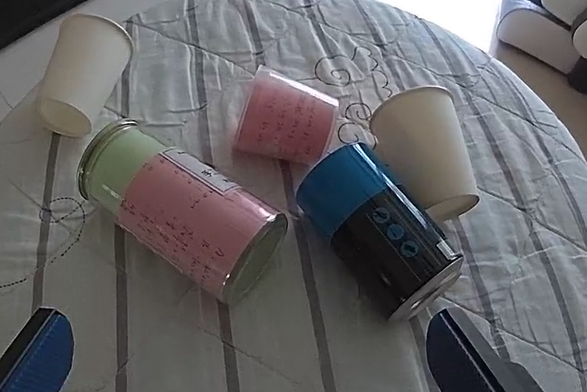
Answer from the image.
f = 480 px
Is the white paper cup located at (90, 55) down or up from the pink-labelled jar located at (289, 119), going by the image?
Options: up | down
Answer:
up
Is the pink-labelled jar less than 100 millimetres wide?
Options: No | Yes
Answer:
Yes
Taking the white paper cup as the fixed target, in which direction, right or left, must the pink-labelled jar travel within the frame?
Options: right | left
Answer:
left
